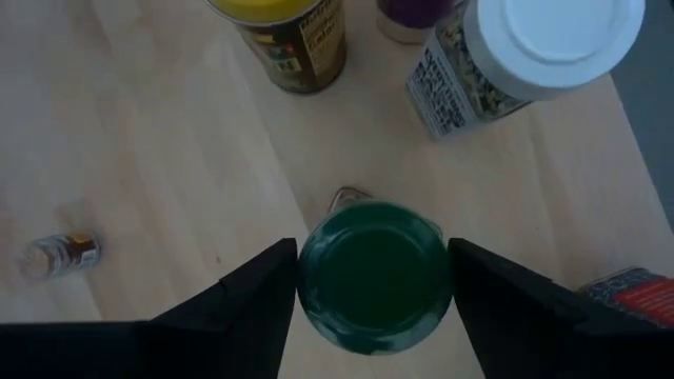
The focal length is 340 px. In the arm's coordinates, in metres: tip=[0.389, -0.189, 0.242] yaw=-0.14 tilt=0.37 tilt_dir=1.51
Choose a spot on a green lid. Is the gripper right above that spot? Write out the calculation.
Green lid: pixel (374, 267)
Going straight down, the gripper lands at: (372, 248)
Offset right in the image ≈ -0.001 m
Offset up in the image ≈ -0.001 m
Image right, in the arm's axes = (cos(yaw), sin(yaw)) = (cos(-0.14), sin(-0.14)) = (0.990, -0.140)
Image up, in the arm's axes = (-sin(yaw), cos(yaw)) = (0.140, 0.990)
Move = offset right × image right + offset up × image up = -0.001 × (0.990, -0.140) + (-0.001) × (0.140, 0.990) = (-0.001, -0.001) m
Target = tip + move = (0.389, -0.189) + (-0.001, -0.001) = (0.388, -0.190) m
Length of the move = √((-0.001)² + (-0.001)²) = 0.001 m
Lined up (within 0.02 m)? 0.001 < 0.02, so yes
